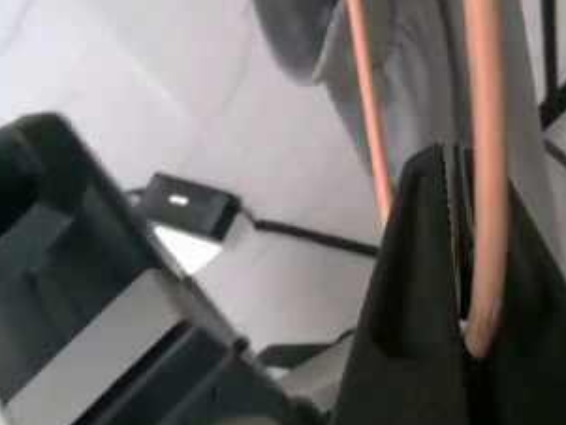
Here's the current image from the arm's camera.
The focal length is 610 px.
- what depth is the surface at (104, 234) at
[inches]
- 19 inches.
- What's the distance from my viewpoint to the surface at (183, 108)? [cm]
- 145 centimeters.
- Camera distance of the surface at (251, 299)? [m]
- 1.20 meters.
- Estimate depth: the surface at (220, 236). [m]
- 1.26 meters.
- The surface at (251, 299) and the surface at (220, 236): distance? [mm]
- 150 millimeters.
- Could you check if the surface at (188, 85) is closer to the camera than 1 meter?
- No.
